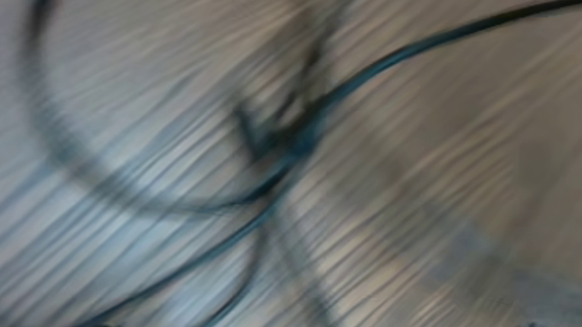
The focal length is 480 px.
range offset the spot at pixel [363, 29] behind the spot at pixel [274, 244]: 5.8cm
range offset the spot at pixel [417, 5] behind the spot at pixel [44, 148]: 10.0cm
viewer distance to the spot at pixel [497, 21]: 35.7cm
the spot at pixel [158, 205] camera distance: 24.3cm
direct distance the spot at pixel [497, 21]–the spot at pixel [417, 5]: 7.2cm
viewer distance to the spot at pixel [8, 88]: 23.7cm
